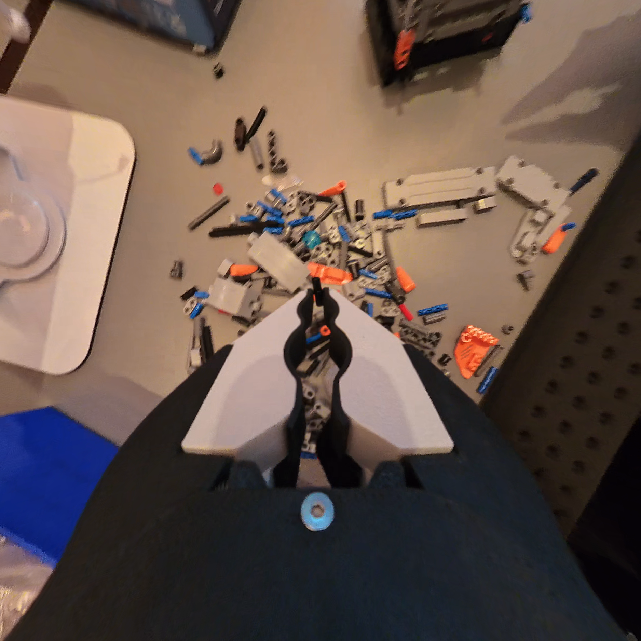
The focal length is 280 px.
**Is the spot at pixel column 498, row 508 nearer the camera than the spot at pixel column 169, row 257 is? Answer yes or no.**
yes

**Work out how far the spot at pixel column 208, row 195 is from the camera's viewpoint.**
242 millimetres

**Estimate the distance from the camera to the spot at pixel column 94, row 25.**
245 millimetres

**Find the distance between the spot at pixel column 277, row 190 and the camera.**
236 millimetres

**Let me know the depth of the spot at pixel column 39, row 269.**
240 millimetres

